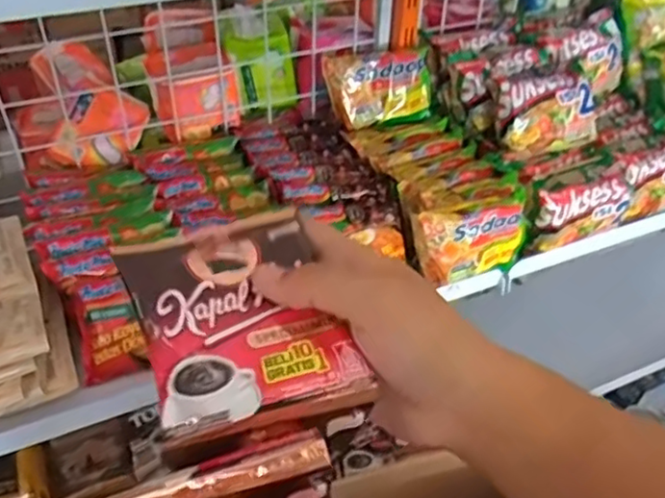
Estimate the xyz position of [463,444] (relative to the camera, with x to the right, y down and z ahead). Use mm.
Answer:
(58, 87, 290)

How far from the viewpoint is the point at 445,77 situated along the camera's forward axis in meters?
0.89

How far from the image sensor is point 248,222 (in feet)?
1.03

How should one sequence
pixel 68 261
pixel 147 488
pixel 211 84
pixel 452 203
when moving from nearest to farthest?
pixel 147 488, pixel 68 261, pixel 452 203, pixel 211 84

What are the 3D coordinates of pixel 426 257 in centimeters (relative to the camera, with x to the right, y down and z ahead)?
(10.6, 0.9, 73.2)

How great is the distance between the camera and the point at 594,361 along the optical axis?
5.960ft

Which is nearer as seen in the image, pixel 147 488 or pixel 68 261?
pixel 147 488

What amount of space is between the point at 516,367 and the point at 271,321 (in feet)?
0.36

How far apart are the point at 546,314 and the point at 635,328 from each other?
22.9cm

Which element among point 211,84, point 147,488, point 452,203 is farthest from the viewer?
point 211,84

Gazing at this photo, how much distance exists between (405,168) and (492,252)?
14.9 cm

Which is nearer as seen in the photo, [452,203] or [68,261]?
[68,261]

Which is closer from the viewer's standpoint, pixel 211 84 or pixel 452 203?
pixel 452 203

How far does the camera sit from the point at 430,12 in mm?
980

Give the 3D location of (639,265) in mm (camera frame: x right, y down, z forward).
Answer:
(778, 43, 1643)

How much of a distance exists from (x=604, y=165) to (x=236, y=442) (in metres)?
0.69

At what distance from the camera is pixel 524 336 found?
1.84 metres

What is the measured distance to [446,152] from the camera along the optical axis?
82.5 cm

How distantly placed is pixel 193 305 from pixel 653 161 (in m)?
0.75

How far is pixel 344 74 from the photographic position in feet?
2.77

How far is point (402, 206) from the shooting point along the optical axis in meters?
0.77

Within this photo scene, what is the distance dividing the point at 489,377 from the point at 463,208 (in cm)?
46.3

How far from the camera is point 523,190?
2.486 feet
